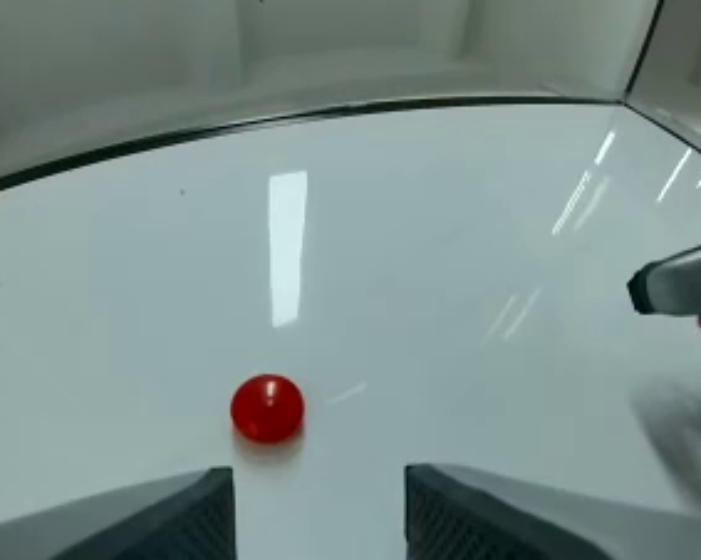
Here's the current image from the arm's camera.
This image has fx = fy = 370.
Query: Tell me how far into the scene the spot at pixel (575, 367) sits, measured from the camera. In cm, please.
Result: 18.3
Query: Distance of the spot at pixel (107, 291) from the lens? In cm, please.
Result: 18.6
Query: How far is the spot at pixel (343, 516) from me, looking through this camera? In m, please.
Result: 0.126
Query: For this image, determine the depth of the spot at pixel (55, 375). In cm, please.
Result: 14.8
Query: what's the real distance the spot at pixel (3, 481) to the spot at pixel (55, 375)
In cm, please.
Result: 5.6
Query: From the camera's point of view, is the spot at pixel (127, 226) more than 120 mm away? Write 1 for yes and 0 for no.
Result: 1
